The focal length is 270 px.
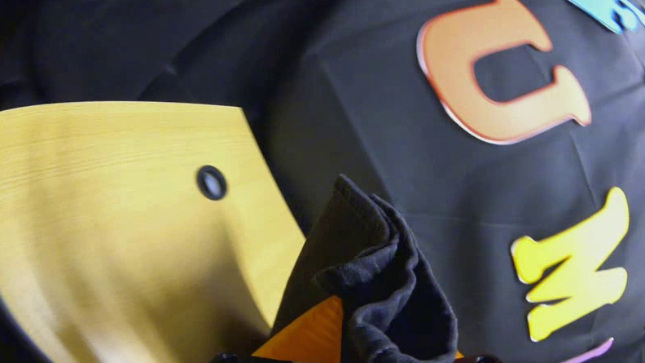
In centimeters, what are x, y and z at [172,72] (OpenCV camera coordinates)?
(-39.0, -30.5, 52.1)

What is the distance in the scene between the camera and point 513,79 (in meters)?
0.30

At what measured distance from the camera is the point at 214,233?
1.045 feet

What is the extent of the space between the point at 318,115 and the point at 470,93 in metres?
0.25

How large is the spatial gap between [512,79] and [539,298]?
467mm

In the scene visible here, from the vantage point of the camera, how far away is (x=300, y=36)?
41.7cm

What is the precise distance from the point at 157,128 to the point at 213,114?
13.5 centimetres

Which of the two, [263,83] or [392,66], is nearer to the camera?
[392,66]

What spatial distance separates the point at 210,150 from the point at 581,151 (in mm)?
616

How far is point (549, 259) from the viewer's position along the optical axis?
1.030ft

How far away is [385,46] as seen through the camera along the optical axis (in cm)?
36.6

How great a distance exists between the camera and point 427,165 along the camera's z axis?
37.0cm

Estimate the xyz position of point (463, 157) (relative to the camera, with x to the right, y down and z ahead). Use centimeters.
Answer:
(21.1, -4.2, 35.0)

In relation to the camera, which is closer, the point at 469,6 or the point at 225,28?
the point at 469,6

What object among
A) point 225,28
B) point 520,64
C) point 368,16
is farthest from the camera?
point 225,28

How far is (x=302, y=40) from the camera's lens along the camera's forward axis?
16.35 inches

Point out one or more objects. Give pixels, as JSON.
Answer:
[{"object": "wooden desk", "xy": [92, 217]}]

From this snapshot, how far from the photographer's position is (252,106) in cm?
49.3
